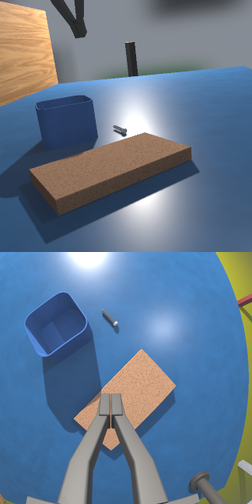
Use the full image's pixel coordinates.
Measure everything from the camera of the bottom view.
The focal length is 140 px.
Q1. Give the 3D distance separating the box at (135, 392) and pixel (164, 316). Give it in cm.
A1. 22.0 cm.

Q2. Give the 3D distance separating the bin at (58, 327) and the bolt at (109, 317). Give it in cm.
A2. 13.6 cm.

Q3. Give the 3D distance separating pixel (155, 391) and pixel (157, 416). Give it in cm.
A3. 7.7 cm.

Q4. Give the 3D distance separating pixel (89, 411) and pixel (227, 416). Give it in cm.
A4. 45.8 cm.

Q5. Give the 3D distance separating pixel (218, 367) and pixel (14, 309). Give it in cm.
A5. 66.5 cm.

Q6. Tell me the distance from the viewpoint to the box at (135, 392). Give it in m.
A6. 0.319 m.

